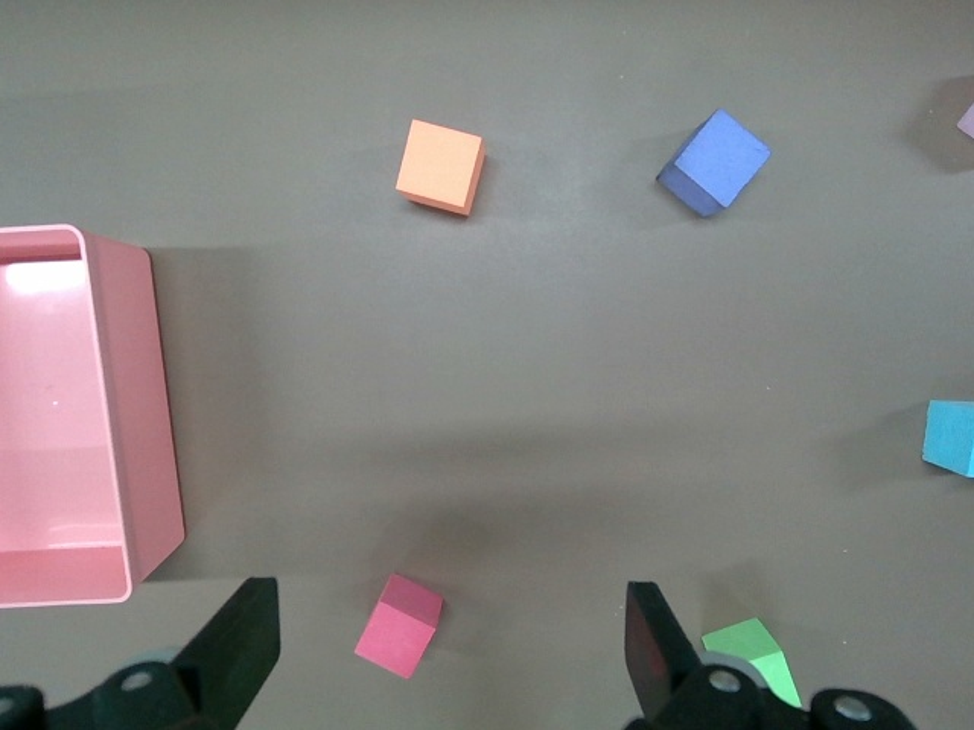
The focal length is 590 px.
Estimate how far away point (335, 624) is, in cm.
60.5
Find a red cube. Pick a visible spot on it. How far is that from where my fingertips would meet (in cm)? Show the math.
Where the fingertips would meet: at (454, 594), depth ~ 16.4 cm
Red cube: at (399, 627), depth ~ 54.0 cm
Forward = object depth - fingertip depth = 54.0 - 16.4 = 37.6 cm
Right of the fingertips ~ -7.4 cm
Down from the fingertips ~ 17.3 cm
Distance = sqrt(forward**2 + right**2 + down**2) = sqrt(37.6**2 + (-7.4)**2 + 17.3**2) = 42.0 cm
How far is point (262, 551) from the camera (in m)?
0.60
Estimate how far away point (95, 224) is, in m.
0.56
